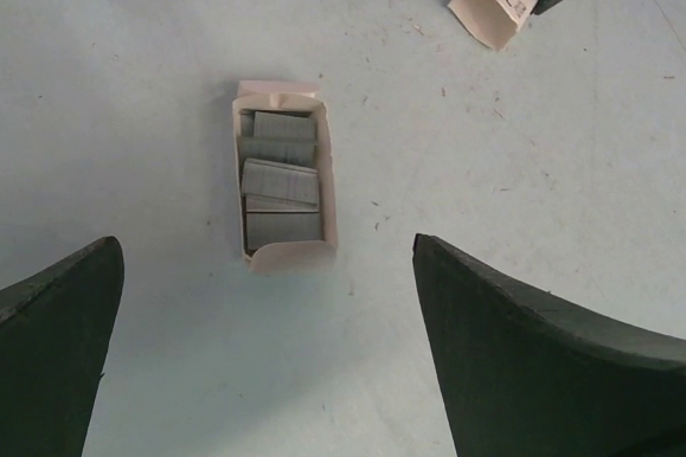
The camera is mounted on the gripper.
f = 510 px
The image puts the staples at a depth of 0.179 meters.
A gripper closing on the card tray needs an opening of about 0.035 meters.
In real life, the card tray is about 0.065 meters long.
